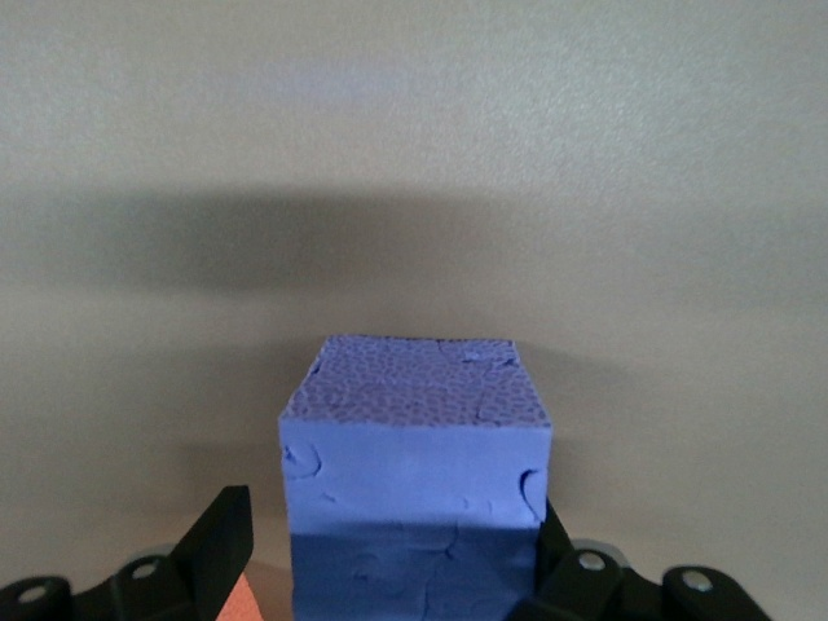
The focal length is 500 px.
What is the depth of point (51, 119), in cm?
14.8
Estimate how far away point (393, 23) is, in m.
0.138
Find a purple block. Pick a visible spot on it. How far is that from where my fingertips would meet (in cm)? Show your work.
Where the fingertips would meet: at (384, 494), depth ≈ 16.4 cm
Purple block: at (418, 439), depth ≈ 10.5 cm
Forward = object depth − fingertip depth = 10.5 − 16.4 = -5.9 cm
Right of the fingertips ≈ 1.1 cm
Down from the fingertips ≈ -3.3 cm
Distance = √(forward² + right² + down²) = √((-5.9)² + 1.1² + (-3.3)²) = 6.8 cm
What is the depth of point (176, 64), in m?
0.143
